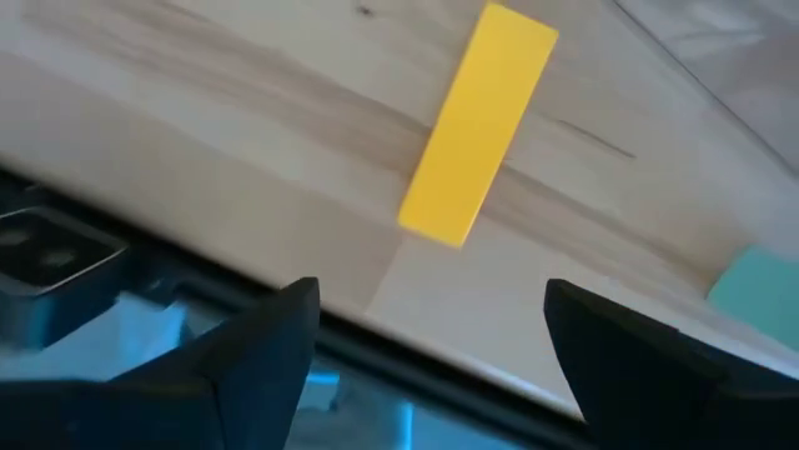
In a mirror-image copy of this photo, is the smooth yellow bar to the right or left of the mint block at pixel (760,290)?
right

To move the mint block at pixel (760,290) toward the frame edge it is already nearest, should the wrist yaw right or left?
left

